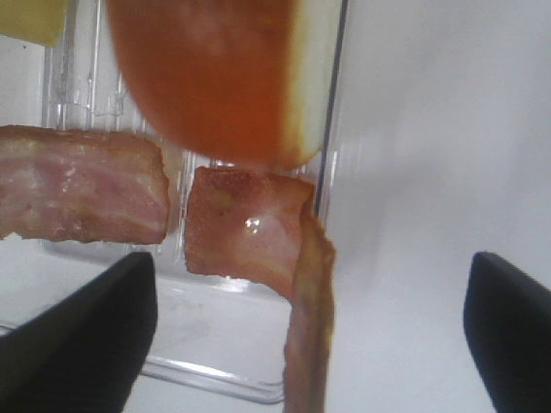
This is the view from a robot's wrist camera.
What is the lateral distance, with direction, from the gripper tips to the bacon at (x=85, y=187)?
Answer: Left by 87mm
If the end effector travels 110mm straight along where it's pointed, does it stop short of the bacon at (x=85, y=187)?
Answer: No
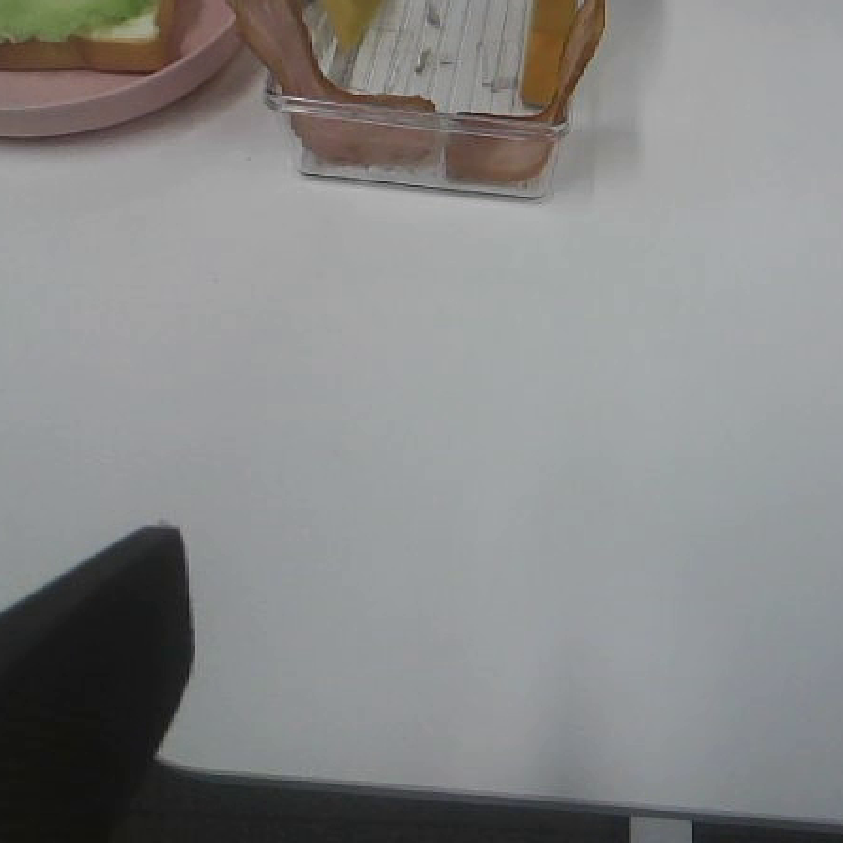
What is the lateral distance, with direction, from the gripper tips to the pink plate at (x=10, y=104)?
Answer: Left by 230mm
If the end effector travels 100mm straight along where it's pointed, does it stop short of the pink plate?
Answer: Yes
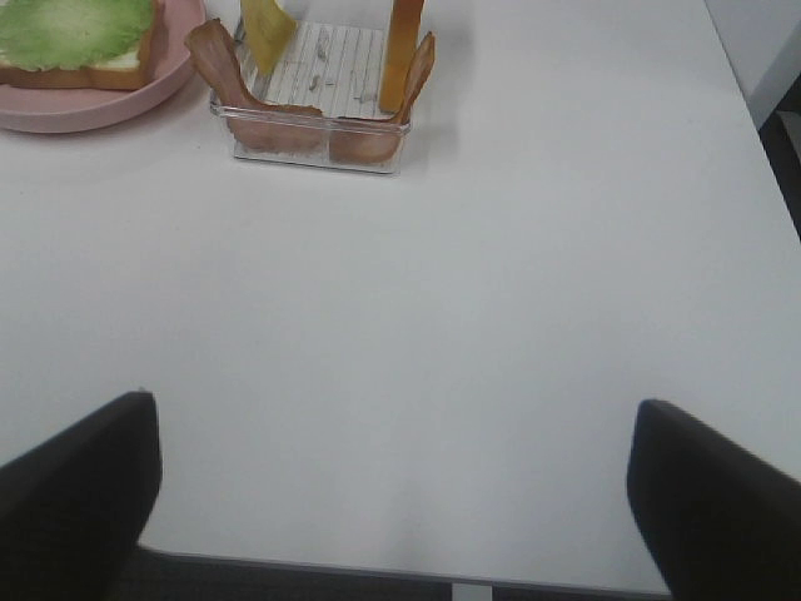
What is the lateral distance, with direction, from the gripper tips to the pink plate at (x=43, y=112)?
Answer: Left by 228mm
If the end effector travels 160mm straight along where it's pointed, does it stop short of the pink plate?
Answer: Yes
